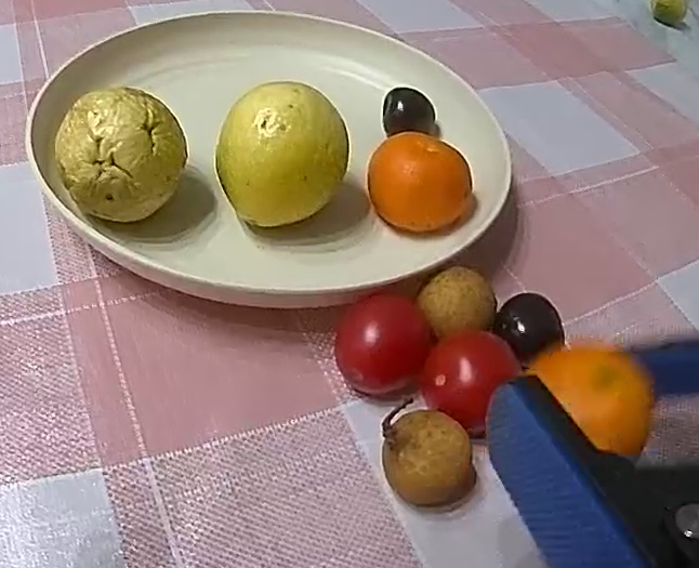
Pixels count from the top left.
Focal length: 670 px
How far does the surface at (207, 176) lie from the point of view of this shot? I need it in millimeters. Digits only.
263

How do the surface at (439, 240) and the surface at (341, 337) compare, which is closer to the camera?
surface at (341, 337)

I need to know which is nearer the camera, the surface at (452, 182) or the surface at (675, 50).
surface at (452, 182)

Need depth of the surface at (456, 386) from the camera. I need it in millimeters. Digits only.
187

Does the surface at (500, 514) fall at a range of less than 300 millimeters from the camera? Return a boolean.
true

